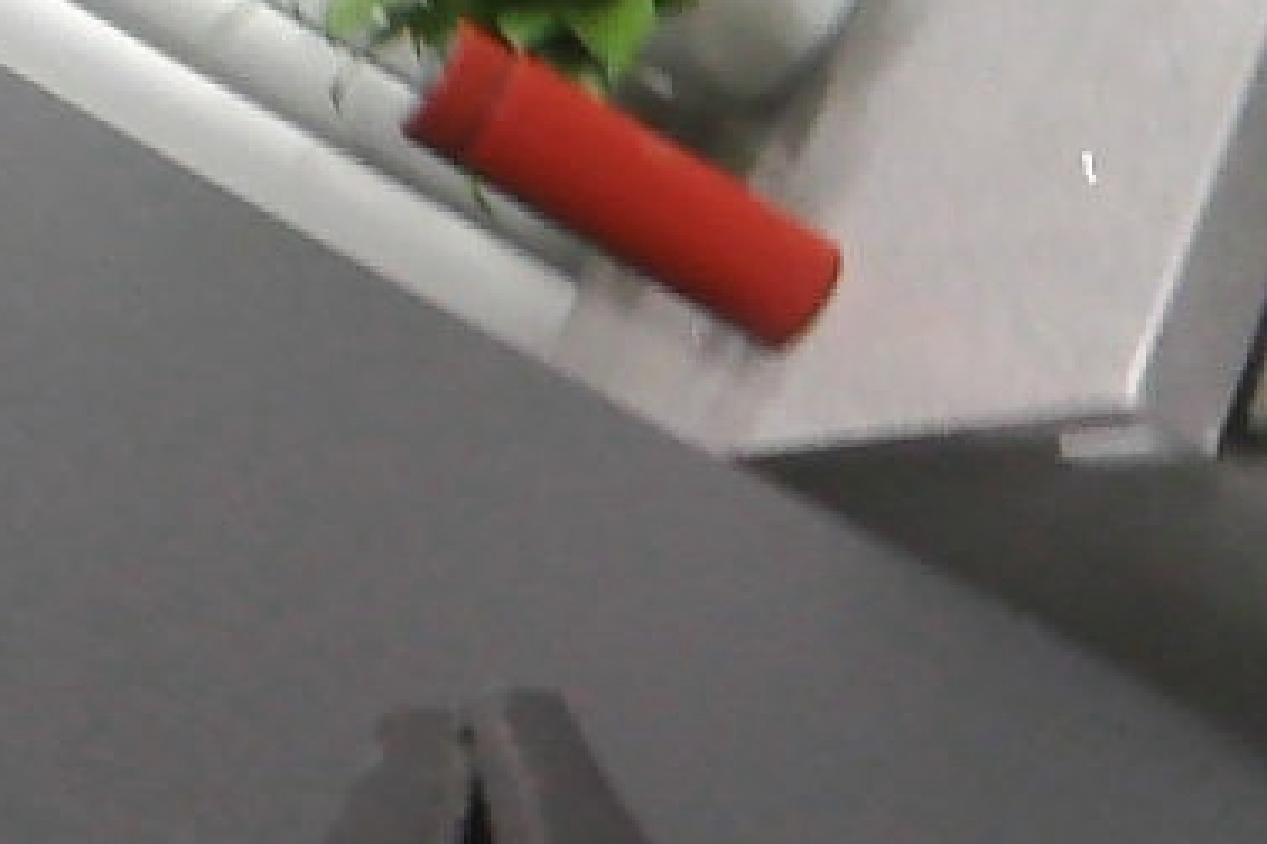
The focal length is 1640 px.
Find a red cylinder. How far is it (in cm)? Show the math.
Location: (630, 189)
Endpoints: (435, 77), (826, 308)
Span in pixels = √((826 - 435)² + (308 - 77)²) = 454 px
Actual span ≈ 21.4 cm
Distance from the camera = focal length × actual span / span in pixels = 1640 × 21.4 / 454 = 77.3 cm
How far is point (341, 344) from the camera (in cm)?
50.5
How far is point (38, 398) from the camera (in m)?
0.43
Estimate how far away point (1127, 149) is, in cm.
60.2
